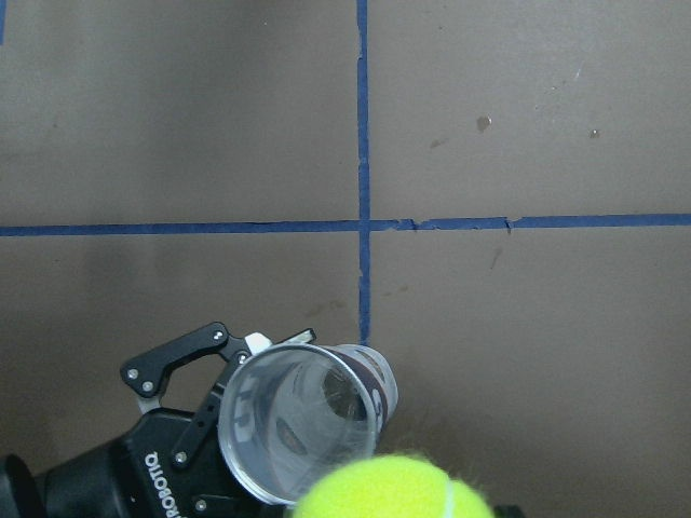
Depth to the spot at pixel (258, 158), please. A rough figure will do. -> 0.48 meters
Quick one: depth of the spot at pixel (434, 218)? A rough figure will do. -> 0.45 meters
How far is the spot at pixel (529, 159) beyond the spot at pixel (132, 500) as seen from the camera? A rough figure will do. -> 0.21 meters
what's the real distance the spot at pixel (258, 158) to the spot at pixel (519, 108)
A rough figure will do. -> 0.24 meters
Estimate how far from the lens the spot at pixel (519, 108) is. A rough figure will do. -> 0.45 meters
